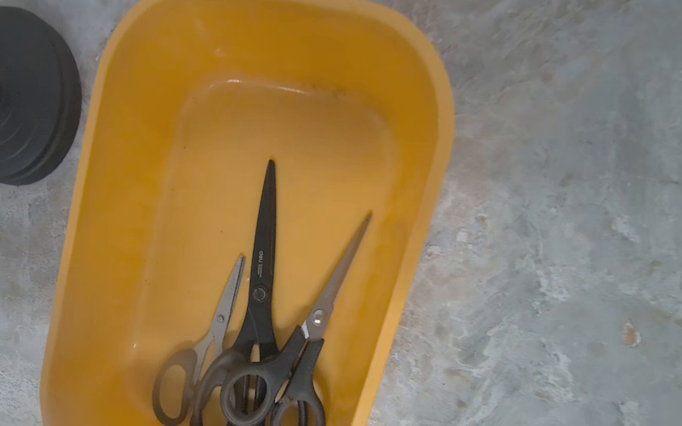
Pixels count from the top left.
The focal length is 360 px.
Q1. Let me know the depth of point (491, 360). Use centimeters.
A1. 21.7 cm or so.

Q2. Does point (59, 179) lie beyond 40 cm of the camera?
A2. no

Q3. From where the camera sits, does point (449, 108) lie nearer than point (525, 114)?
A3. yes

